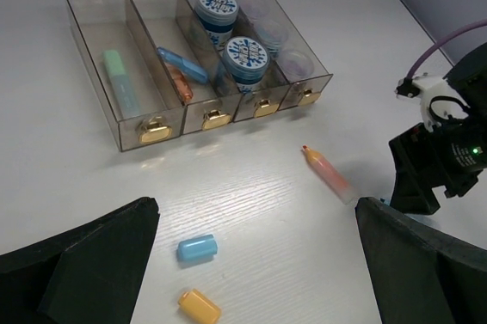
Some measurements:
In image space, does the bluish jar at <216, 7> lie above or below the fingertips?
above
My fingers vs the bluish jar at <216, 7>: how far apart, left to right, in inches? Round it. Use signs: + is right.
-3
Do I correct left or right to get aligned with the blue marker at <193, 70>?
left
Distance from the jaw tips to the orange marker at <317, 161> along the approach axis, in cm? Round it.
23
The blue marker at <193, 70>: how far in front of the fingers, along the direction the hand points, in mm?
323
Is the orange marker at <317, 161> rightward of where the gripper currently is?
yes
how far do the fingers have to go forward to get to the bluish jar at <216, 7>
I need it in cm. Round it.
41
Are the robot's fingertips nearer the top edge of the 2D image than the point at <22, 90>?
no
